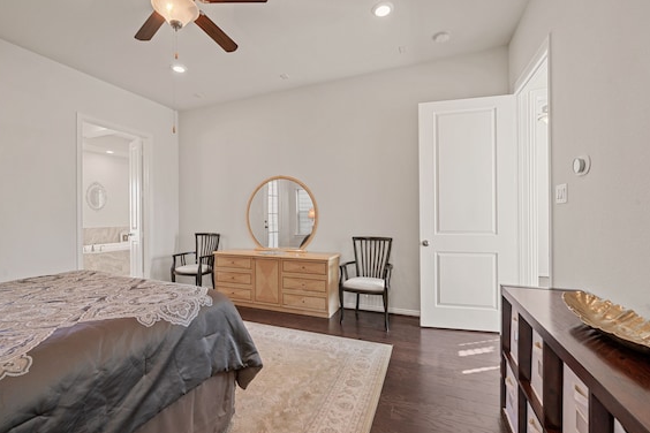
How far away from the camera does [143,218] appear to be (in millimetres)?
4178

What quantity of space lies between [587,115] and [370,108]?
2.28m

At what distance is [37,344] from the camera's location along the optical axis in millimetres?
927

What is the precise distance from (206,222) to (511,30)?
4.35 m

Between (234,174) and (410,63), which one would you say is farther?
(234,174)

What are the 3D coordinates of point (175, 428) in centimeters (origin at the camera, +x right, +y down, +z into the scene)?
(-66, 93, 125)

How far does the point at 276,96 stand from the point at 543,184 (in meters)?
3.69

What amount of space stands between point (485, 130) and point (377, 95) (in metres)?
1.28

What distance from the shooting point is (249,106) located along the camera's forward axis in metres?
4.21

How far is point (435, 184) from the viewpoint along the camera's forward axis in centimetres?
310

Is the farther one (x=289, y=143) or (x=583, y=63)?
(x=289, y=143)

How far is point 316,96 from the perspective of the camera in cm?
384

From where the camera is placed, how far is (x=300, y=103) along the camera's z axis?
3.92 meters

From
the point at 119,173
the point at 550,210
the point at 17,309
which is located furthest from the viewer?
the point at 119,173

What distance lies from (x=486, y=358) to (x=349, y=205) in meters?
2.05

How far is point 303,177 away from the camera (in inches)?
155

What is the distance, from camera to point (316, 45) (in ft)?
9.71

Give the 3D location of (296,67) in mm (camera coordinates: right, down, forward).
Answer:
(-337, -1720, 3382)

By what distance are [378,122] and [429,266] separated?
177 cm

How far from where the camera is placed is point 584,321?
1146 mm

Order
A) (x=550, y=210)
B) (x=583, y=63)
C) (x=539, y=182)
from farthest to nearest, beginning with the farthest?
(x=539, y=182) → (x=550, y=210) → (x=583, y=63)

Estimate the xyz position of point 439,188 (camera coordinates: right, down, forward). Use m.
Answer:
(1.16, -0.29, 3.09)

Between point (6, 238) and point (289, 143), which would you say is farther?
point (289, 143)
